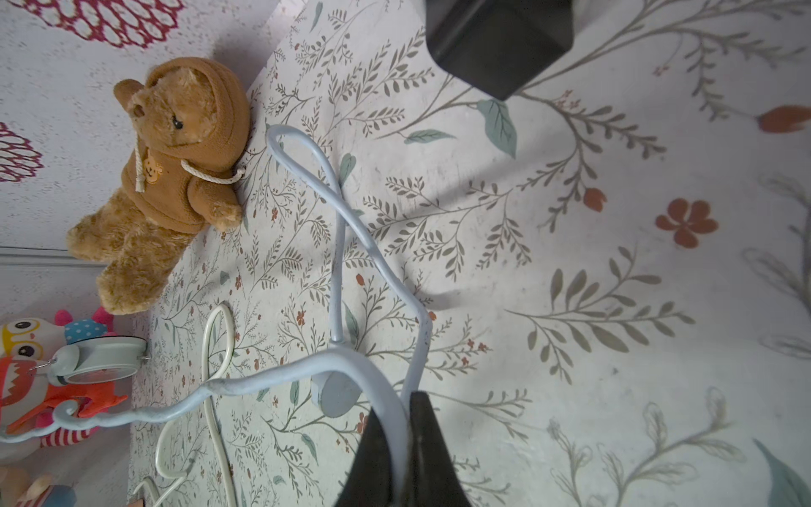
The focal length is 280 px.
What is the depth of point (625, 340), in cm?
11.8
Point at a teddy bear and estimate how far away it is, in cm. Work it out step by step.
Position in the image: (190, 110)
Endpoints: (126, 314), (208, 59)
Apparent span = sqrt((208 - 126)^2 + (314 - 59)^2) = 268 px
True span ≈ 30.5 cm
Depth = focal length * true span / apparent span = 280 * 30.5 / 268 = 31.9 cm
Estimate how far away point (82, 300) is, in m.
0.723
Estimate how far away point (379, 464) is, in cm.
6.5
